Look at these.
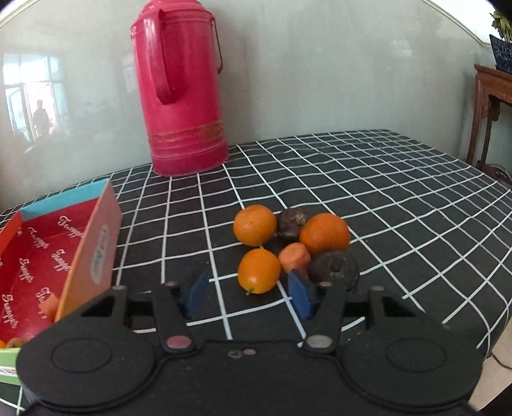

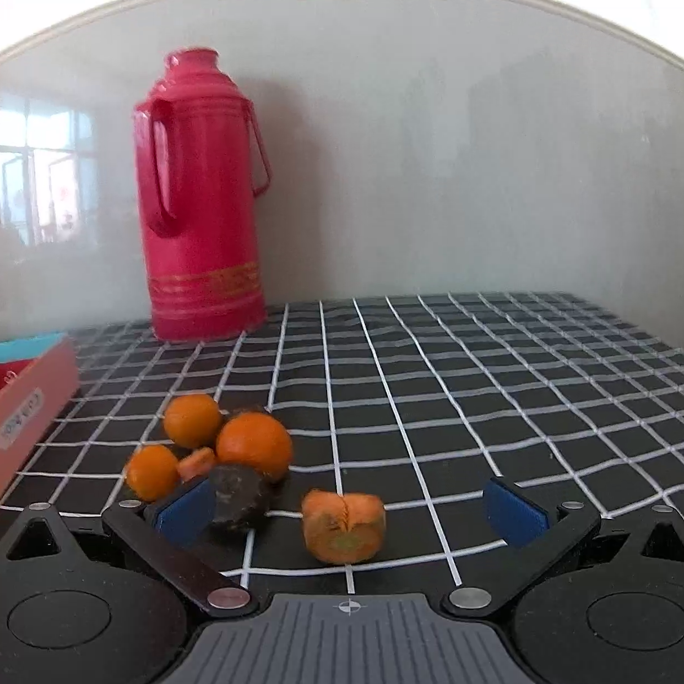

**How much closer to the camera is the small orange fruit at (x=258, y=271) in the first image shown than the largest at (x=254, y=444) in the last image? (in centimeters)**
4.7cm

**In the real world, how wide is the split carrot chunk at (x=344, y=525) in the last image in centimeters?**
About 3.4cm

